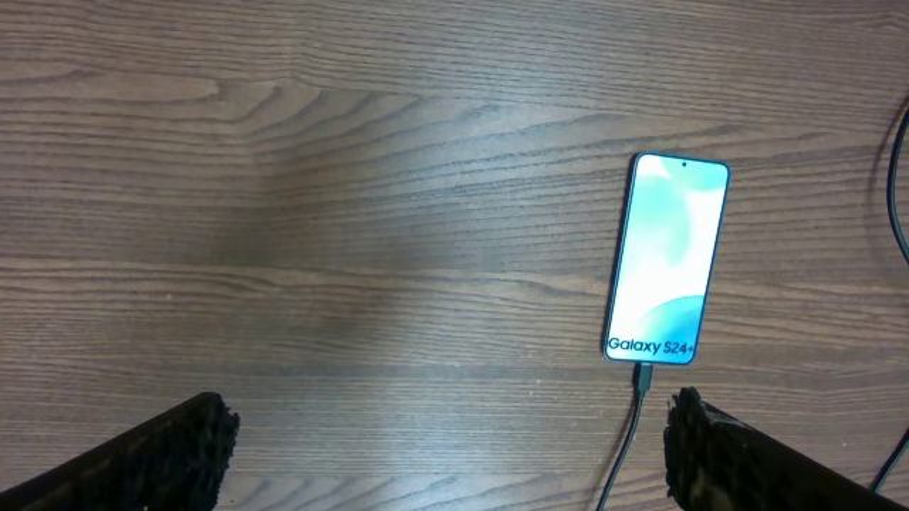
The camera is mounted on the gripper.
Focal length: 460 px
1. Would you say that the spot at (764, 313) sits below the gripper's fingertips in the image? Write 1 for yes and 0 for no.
0.
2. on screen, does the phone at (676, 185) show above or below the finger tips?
In the photo, the phone at (676, 185) is above the finger tips.
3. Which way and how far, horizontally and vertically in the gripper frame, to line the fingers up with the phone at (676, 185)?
The gripper should go 162 mm right and 29 mm down.
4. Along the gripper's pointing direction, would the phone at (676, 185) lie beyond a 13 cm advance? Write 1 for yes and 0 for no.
1
